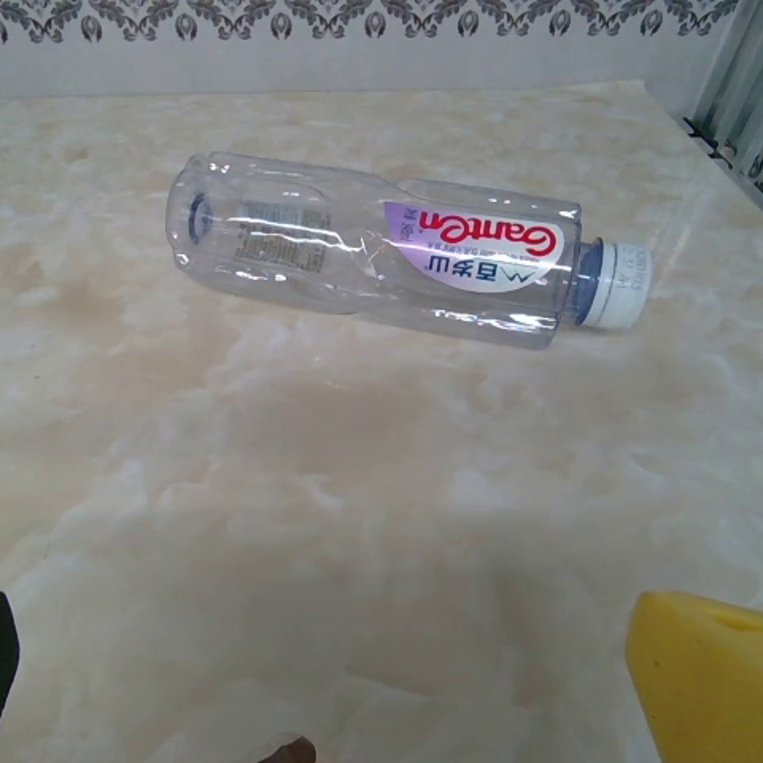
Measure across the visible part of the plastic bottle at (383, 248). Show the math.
Actual span ≈ 18.5 cm
Endpoints: (167, 217), (647, 288)
Span in pixels = sqrt((647 - 167)^2 + (288 - 217)^2) = 485 px
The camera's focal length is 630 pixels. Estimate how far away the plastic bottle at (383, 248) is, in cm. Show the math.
Depth = focal length * actual span / span in pixels = 630 * 18.5 / 485 = 24.0 cm
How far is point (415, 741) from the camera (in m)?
0.155
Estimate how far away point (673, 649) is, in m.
0.083
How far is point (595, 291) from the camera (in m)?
0.222
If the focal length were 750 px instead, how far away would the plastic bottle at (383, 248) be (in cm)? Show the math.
Depth = focal length * actual span / span in pixels = 750 * 18.5 / 485 = 28.6 cm
